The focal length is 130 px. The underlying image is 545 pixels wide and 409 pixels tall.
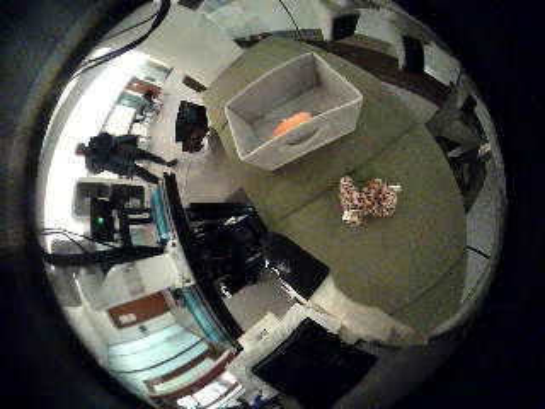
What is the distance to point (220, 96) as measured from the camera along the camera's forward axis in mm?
645

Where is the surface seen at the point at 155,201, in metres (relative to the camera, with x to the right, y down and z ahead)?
(-0.456, 0.005, 0.386)

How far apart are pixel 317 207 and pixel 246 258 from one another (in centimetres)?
49.8

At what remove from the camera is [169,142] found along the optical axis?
2.010 metres

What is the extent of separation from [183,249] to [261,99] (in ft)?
1.803

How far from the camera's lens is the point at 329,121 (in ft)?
0.856

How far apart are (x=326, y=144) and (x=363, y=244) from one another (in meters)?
0.352

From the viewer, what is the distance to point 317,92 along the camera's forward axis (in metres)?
0.365

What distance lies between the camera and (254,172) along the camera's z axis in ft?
1.714

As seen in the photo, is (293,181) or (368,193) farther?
(293,181)

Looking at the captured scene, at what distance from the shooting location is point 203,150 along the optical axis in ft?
4.696

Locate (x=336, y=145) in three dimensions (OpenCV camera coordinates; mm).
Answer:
(216, -184, 375)

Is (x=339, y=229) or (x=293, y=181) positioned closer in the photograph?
(x=339, y=229)

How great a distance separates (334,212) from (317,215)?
0.057m

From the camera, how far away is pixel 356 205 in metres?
0.273

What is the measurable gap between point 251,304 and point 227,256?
0.897 m

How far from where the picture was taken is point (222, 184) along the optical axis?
4.177 ft

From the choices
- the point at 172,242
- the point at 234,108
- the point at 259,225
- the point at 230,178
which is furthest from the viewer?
the point at 230,178

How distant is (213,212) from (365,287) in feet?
1.934

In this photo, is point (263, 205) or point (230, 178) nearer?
point (263, 205)

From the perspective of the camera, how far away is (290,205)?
451 millimetres

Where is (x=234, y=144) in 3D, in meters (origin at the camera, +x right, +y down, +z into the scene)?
(-0.186, -0.282, 0.583)

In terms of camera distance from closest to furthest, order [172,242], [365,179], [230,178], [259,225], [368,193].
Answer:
[368,193] < [172,242] < [365,179] < [259,225] < [230,178]
